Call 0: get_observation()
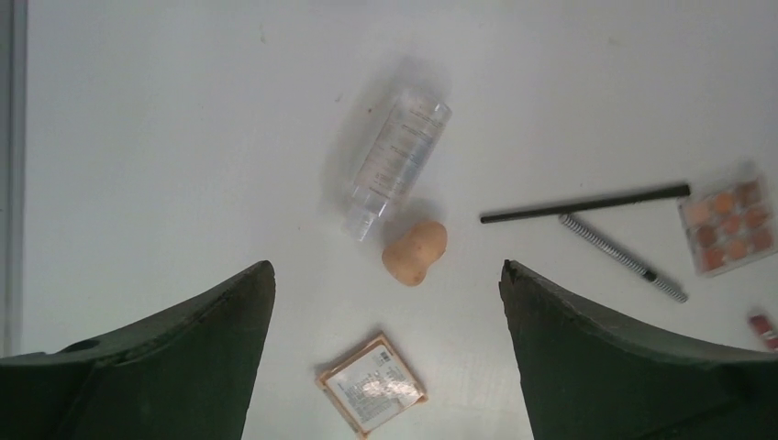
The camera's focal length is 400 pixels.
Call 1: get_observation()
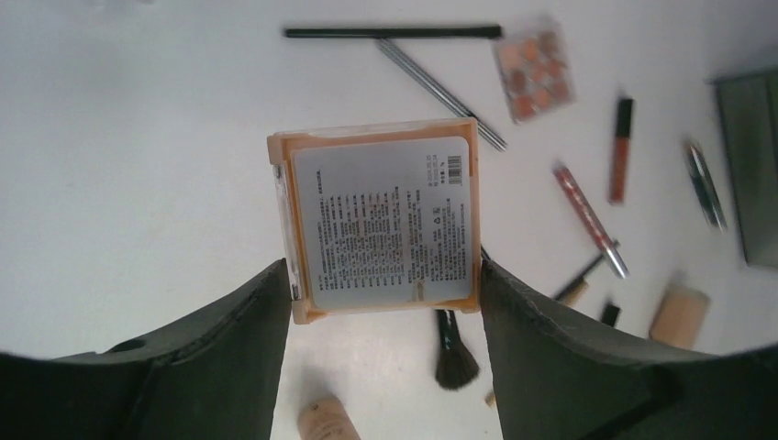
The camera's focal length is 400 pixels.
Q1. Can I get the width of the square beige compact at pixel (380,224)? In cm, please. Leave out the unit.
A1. 6.4

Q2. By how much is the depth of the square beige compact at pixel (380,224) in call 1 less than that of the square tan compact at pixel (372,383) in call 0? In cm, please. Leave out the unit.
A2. 21.5

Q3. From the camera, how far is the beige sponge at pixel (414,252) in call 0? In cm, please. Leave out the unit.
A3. 29.4

